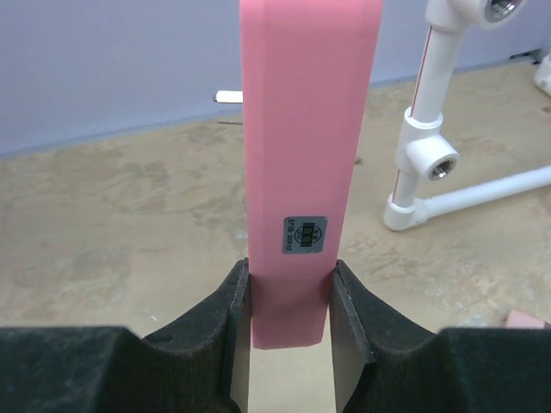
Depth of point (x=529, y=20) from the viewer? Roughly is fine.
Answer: about 640 mm
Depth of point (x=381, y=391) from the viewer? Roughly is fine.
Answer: about 61 mm
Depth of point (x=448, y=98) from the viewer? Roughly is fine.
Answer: about 611 mm
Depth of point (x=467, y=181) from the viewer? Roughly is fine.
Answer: about 500 mm
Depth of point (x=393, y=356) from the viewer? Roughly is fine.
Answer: about 54 mm
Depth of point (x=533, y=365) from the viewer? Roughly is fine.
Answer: about 30 mm
